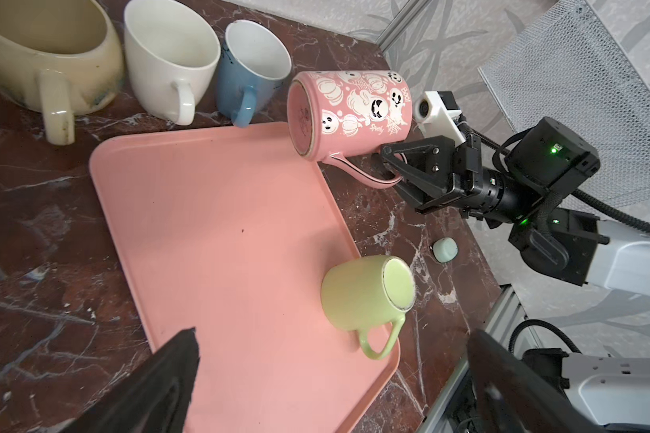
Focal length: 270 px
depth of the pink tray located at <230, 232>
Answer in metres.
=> 0.321
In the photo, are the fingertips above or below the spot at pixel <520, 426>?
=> above
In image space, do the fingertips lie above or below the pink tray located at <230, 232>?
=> below
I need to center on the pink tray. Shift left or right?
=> left
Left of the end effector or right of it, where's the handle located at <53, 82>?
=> left
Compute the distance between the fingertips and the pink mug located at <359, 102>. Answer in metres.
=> 0.216
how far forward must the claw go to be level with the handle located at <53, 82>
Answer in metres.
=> 0.163
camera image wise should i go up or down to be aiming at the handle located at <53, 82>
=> up
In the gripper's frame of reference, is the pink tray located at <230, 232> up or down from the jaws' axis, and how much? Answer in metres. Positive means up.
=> -0.094
